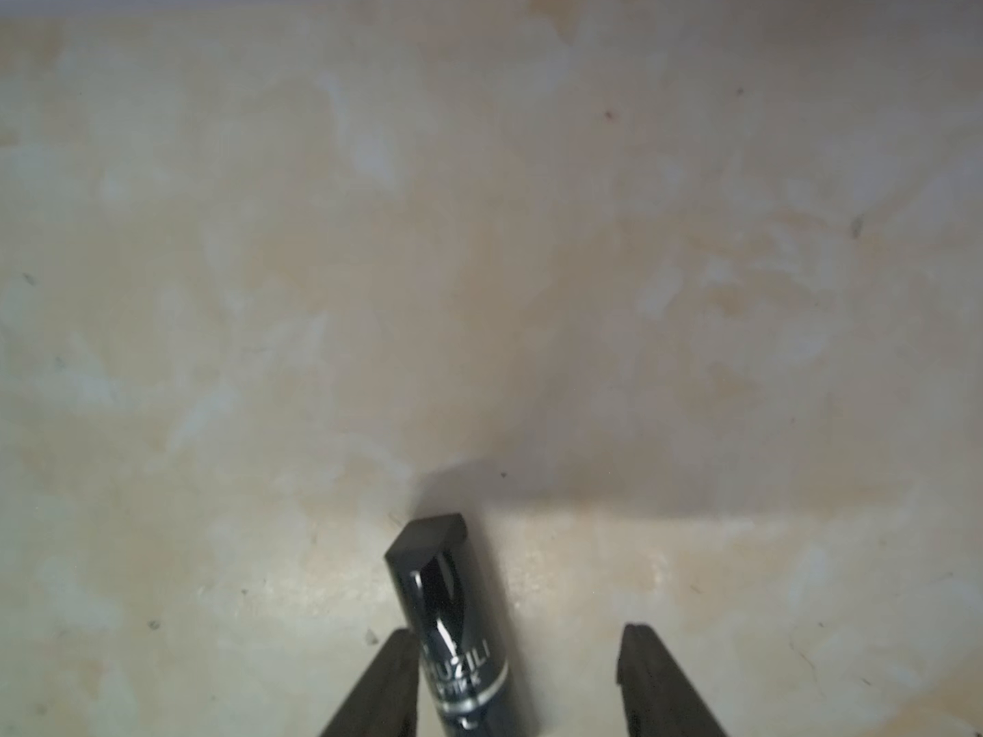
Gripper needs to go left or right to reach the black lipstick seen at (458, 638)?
Left
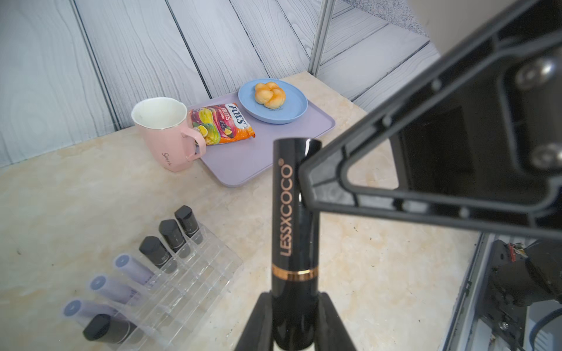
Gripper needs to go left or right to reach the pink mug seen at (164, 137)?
Left
